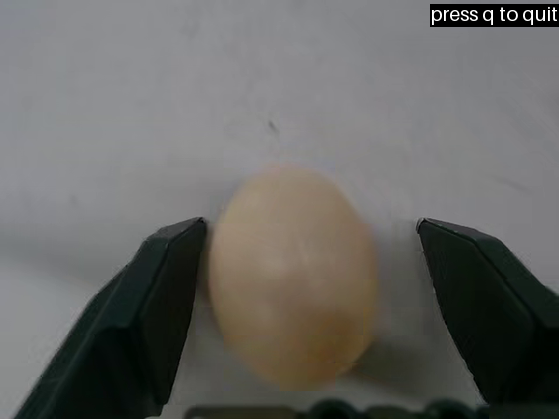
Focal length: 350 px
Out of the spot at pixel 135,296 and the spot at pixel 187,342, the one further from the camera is the spot at pixel 187,342.
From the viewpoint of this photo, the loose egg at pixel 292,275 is 7.5 centimeters away.
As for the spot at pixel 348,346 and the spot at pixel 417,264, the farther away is the spot at pixel 417,264.
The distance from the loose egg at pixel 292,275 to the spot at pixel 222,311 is 2.0 centimeters.
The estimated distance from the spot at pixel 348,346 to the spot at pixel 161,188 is 7.3 centimeters.
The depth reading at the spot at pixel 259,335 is 7.5 centimeters.
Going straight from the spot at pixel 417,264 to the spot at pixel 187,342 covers 6.7 centimeters.
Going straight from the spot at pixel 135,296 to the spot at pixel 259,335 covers 2.8 centimeters.
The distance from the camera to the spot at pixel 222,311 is 8.1 centimeters.
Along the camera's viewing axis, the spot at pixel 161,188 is 11.0 centimeters out.
